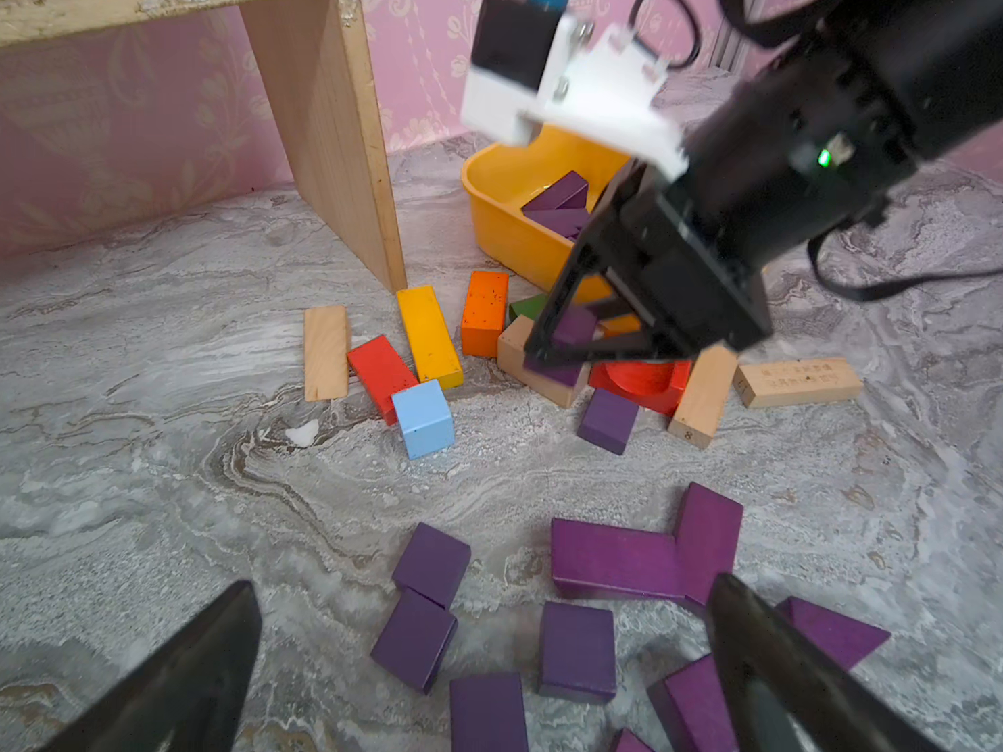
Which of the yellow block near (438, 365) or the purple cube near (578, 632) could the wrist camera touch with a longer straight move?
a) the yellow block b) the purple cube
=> a) the yellow block
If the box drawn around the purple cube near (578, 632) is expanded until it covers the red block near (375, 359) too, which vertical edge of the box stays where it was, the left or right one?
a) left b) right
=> b) right
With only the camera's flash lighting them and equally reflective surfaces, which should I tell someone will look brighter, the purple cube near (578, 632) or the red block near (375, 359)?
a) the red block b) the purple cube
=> b) the purple cube
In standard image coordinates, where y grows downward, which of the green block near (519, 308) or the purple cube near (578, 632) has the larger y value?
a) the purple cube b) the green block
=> a) the purple cube
